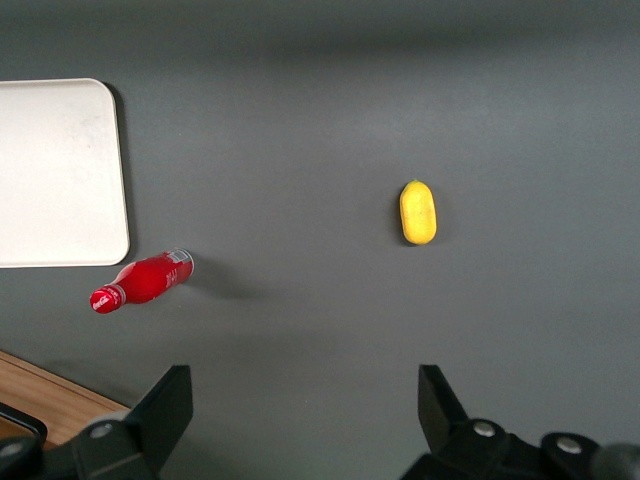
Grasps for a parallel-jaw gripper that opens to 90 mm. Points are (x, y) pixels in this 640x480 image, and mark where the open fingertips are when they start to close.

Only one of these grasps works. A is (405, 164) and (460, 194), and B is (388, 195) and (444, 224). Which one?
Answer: B

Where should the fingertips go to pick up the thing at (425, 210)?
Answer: [[392, 215], [438, 209]]

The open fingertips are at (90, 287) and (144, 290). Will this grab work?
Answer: Yes

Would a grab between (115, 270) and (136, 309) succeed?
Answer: Yes

